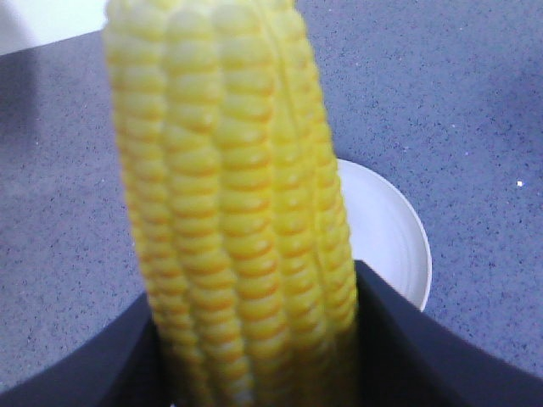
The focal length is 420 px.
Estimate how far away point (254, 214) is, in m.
0.078
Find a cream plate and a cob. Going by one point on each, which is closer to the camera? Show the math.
Cream plate: at (389, 239), depth ≈ 39.0 cm
Cob: at (229, 163), depth ≈ 7.6 cm
Depths: 7.6 < 39.0
Closer: cob
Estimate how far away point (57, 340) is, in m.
0.409
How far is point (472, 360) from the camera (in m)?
0.068
